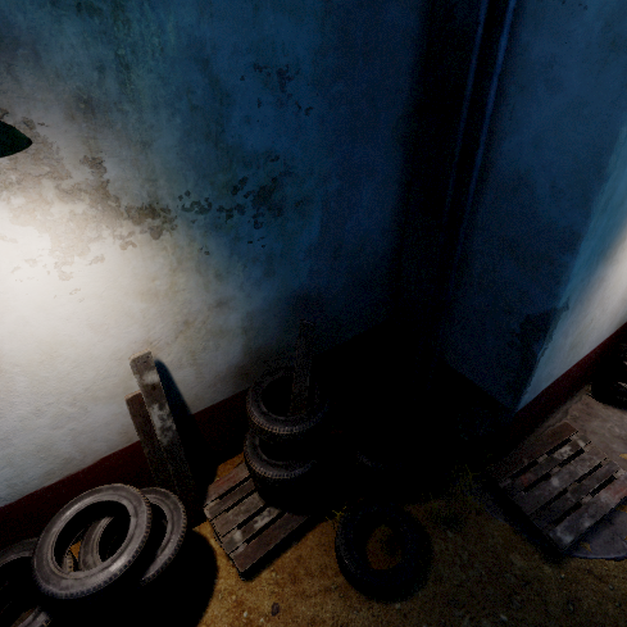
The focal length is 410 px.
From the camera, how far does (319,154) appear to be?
300cm

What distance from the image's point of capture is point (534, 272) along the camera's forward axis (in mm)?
2992

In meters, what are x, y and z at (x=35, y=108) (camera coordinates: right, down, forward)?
(-1.34, -1.00, 1.99)

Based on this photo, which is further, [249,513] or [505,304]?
[249,513]

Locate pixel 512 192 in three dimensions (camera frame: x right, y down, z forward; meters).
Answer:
(1.48, -0.90, 2.90)

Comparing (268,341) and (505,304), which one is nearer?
(505,304)

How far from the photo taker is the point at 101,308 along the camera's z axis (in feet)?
8.95

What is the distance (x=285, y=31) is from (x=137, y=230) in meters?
1.53

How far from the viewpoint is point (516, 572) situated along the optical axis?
3.42 m

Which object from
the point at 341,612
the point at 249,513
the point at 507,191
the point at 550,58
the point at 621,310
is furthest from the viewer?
the point at 621,310

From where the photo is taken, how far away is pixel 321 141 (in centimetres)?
295

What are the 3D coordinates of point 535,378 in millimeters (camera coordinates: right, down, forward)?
(1951, 560, 3539)

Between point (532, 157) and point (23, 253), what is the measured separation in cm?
320

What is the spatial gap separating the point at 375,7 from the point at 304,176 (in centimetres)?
124

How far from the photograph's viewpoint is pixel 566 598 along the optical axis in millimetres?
3288

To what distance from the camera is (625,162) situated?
2.37 meters

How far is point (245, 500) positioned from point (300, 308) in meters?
1.75

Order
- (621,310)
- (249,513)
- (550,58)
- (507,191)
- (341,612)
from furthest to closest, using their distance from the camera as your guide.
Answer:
1. (621,310)
2. (249,513)
3. (341,612)
4. (507,191)
5. (550,58)

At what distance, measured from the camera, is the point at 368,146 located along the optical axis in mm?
3217

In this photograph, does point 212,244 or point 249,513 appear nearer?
point 212,244

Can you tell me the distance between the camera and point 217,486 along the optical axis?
392 cm

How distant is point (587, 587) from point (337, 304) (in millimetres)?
3073

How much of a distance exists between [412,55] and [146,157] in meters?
2.14
